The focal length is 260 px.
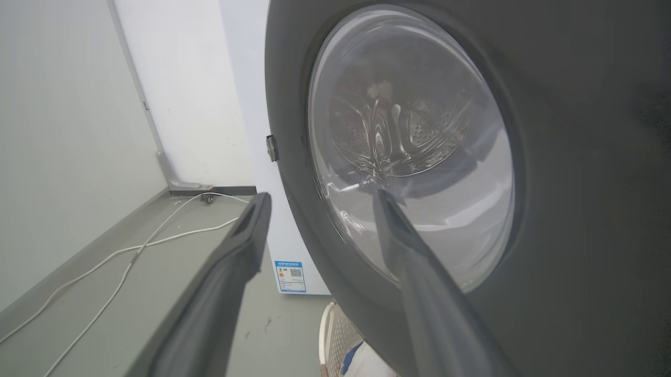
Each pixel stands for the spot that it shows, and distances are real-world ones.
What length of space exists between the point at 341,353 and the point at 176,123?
1.116 meters

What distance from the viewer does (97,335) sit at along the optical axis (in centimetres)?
63.6

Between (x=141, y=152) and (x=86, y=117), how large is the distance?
248mm

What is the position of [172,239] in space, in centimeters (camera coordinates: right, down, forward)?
(-61.9, 22.8, 98.2)

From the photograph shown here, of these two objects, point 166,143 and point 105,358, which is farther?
point 166,143

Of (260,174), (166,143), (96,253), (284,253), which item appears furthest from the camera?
(166,143)

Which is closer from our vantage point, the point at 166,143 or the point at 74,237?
the point at 74,237

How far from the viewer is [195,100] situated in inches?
42.05

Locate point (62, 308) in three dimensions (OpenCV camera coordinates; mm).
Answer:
(-803, 379, 713)

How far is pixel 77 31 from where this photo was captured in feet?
2.669

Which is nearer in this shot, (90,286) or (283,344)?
(283,344)

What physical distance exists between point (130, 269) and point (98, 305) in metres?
0.144

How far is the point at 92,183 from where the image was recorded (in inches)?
34.52

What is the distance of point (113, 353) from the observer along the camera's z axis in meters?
0.591

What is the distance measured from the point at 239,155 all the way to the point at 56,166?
0.599 meters

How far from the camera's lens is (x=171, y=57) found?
1.001 meters

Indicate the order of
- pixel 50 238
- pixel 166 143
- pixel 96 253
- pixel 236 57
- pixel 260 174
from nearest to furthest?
pixel 236 57, pixel 260 174, pixel 50 238, pixel 96 253, pixel 166 143

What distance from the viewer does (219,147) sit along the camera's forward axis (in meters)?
1.155

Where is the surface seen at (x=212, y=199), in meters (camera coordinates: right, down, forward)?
(-0.578, 0.092, 1.228)

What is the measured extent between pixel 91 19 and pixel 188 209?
79.8cm

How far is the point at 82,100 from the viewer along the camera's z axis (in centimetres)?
84.2

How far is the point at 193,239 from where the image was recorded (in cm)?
97.0

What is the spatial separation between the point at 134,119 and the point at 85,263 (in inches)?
22.73
